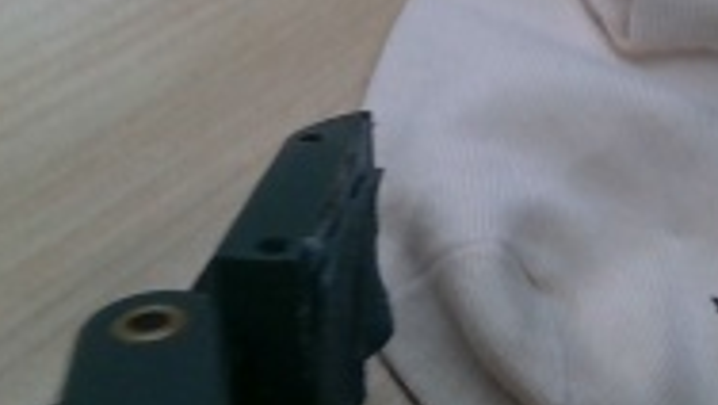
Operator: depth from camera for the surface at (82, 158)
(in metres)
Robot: Approximately 0.137 metres
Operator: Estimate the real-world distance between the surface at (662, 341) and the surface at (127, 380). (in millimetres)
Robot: Approximately 86 millimetres
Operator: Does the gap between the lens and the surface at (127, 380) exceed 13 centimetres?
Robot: Nope
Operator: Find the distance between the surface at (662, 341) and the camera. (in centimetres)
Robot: Approximately 12.3 centimetres
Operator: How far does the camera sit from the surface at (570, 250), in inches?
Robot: Approximately 5.1 inches
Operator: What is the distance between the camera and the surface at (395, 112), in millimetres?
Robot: Approximately 141 millimetres
